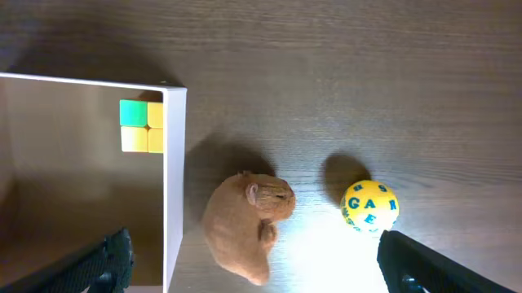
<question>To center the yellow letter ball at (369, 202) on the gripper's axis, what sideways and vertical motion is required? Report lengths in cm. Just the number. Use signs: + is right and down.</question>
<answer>(12.2, 10.8)</answer>
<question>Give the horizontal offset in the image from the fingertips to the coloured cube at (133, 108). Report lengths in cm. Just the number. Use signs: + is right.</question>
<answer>-11.9</answer>
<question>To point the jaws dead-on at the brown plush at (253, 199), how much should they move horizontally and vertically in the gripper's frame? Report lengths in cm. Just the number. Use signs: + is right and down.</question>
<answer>(-0.6, 8.8)</answer>
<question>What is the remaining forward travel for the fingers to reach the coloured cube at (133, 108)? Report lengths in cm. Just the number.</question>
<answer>16.7</answer>
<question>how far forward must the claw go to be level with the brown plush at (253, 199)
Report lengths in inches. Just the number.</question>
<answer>5.8</answer>
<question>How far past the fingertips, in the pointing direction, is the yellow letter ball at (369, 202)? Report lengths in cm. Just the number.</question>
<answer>17.0</answer>
